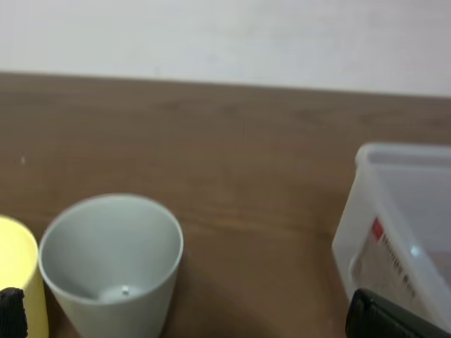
gripper advance to level with the white cup at <111, 240>: 0.124 m.
fingertips to the container at <440, 198>: 0.272 m.
left or right the white cup at <111, 240>: Left.
